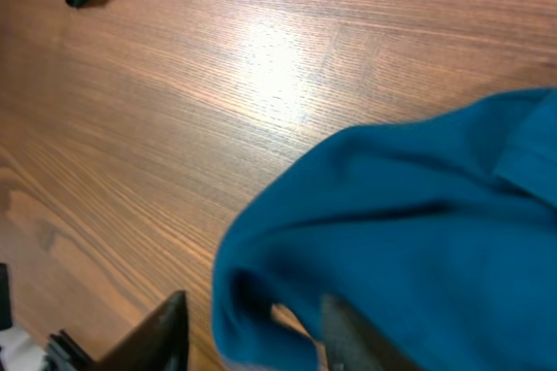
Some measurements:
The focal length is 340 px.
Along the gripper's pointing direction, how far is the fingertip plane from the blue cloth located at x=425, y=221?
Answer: About 12 cm
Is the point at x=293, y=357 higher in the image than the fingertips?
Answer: No
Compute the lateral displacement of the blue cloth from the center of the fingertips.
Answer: Right 11 cm
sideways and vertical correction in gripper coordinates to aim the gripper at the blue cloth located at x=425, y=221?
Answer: Right 11 cm, down 4 cm
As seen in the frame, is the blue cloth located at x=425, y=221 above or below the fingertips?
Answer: Above
